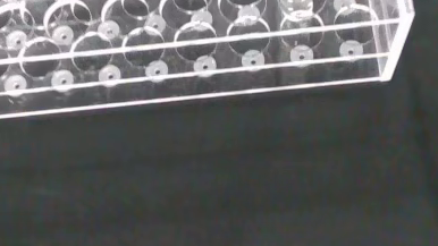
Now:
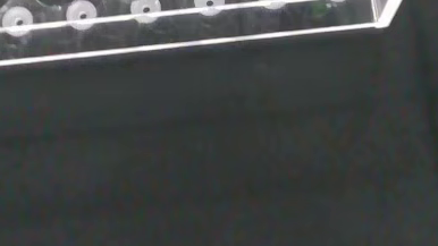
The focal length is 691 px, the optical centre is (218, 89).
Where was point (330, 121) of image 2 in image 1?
[345, 152]
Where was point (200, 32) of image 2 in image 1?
[245, 84]
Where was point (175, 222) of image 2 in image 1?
[226, 227]
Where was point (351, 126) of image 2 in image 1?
[361, 155]
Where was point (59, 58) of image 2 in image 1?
[140, 103]
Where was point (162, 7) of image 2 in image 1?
[217, 65]
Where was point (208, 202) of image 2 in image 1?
[251, 212]
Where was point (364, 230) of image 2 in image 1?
[371, 235]
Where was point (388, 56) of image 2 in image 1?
[390, 102]
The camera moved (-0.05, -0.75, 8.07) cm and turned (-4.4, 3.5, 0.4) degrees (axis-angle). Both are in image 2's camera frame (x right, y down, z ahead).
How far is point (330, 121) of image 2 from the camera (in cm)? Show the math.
Same point in image 1: (345, 152)
Lens distortion: small
Without the rotation = (345, 152) rotated by (4.4, -3.5, -0.4) degrees = (302, 98)
Disparity in x = 302 − 330 = -28 px
Pixels from centre = 302 − 218 = 84 px
Depth = (focal length × move right − pixels from centre × move ahead) ÷ disparity = (691 × (-0.05) − 84 × 8.07) ÷ (-28) = (-34.55 − 677.88) ÷ (-28) = -712.43 ÷ (-28) = 25.4 cm
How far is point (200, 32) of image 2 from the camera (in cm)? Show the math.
Same point in image 1: (245, 84)
Lens distortion: small
Without the rotation = (245, 84) rotated by (4.4, -3.5, -0.4) degrees = (203, 31)
Disparity in x = 203 − 200 = 3 px, too small to triangulate
Estimated depth ≈ 25.6 cm
